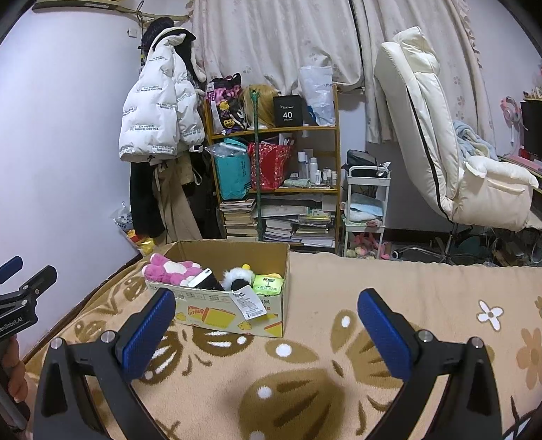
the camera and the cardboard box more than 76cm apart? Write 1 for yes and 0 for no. 0
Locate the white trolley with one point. x=365, y=212
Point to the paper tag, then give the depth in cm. x=250, y=305, 29.7cm
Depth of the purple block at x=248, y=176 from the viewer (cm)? I can't tell, because I don't see any purple block.
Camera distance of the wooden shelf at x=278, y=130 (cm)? The depth is 101.6cm.
